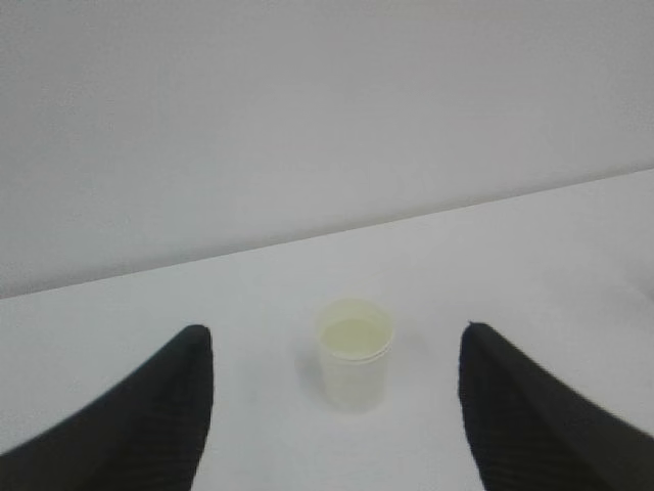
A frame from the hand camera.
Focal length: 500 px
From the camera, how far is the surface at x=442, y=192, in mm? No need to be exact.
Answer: 730 millimetres.
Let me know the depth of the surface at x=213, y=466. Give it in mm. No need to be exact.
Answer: 411 millimetres.
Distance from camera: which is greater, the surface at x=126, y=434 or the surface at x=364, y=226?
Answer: The surface at x=364, y=226.
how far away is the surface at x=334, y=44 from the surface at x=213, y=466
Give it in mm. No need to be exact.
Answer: 437 millimetres.
